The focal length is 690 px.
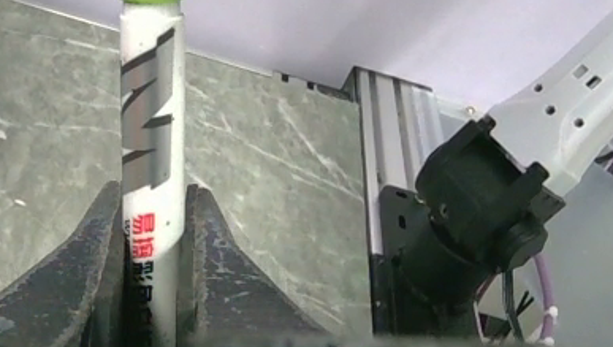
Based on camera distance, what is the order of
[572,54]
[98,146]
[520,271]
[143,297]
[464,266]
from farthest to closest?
[520,271] → [98,146] → [464,266] → [572,54] → [143,297]

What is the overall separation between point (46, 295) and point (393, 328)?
0.465m

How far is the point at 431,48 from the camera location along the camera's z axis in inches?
30.22

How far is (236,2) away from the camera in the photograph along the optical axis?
2.398 ft

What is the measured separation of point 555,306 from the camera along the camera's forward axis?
1.971 feet

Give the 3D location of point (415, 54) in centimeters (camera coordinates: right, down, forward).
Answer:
(11.7, -13.2, 77.4)

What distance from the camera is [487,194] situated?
18.68 inches

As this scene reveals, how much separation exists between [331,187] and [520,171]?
0.195 metres

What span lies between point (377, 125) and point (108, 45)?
0.941 feet

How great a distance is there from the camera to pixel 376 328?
0.531m

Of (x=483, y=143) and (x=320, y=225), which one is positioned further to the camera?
(x=320, y=225)

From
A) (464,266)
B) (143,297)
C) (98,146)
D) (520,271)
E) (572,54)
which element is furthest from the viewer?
(520,271)

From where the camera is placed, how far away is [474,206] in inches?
18.74

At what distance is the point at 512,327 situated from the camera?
0.552m

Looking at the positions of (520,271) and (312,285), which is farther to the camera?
(520,271)

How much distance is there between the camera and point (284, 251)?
0.552 metres

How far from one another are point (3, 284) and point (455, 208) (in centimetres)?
30.9

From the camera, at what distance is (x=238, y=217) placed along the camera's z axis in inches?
22.13

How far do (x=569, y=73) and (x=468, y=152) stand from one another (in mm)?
80

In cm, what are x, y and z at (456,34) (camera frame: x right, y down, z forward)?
(15.7, -15.0, 75.5)

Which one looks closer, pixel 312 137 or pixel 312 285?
pixel 312 285

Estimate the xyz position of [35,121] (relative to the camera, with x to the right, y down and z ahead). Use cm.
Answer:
(-23.0, -4.4, 55.3)

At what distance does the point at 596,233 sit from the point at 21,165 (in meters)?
0.546
